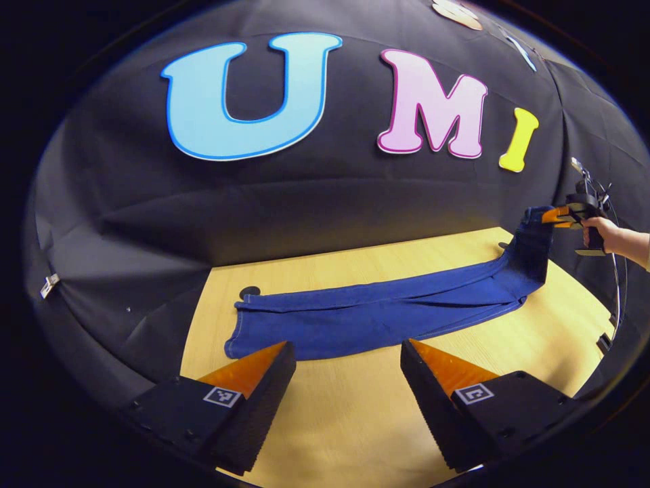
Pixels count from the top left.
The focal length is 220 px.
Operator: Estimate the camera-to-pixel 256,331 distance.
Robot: approx. 38.2 cm
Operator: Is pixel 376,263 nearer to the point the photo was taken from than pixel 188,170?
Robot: no
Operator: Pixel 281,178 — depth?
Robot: approx. 40.0 cm
